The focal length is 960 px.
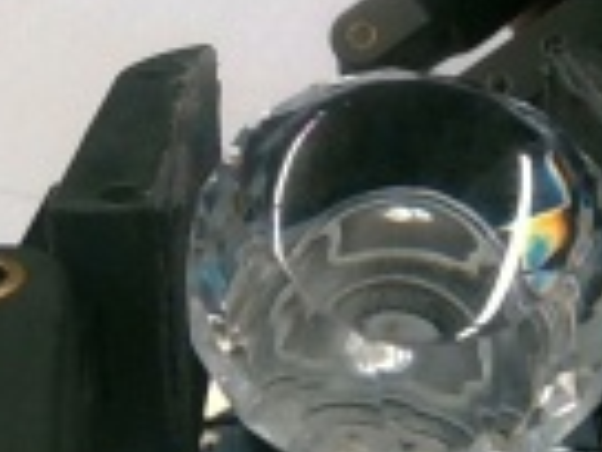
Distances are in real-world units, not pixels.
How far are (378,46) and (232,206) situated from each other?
0.073 metres

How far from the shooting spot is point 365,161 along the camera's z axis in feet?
0.293

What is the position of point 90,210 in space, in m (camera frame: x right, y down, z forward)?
(-0.017, -0.001, 0.079)

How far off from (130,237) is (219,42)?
9.95 inches

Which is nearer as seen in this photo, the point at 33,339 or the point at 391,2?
the point at 33,339

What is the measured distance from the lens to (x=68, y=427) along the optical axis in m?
0.065

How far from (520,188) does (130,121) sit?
3.7cm

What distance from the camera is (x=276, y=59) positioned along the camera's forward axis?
12.51 inches

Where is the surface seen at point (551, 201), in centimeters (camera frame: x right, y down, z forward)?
(2.2, -0.2, 8.5)

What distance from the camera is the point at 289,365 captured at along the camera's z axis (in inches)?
3.19

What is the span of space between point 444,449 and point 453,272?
0.60 inches

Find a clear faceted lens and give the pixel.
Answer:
[409,285]

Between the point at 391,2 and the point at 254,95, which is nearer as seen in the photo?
the point at 391,2

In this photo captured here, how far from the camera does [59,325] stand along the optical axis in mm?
73

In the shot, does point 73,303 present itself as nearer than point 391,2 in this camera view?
Yes

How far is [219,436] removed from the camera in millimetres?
100

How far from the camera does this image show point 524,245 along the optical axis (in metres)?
0.084

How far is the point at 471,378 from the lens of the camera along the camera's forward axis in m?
0.079
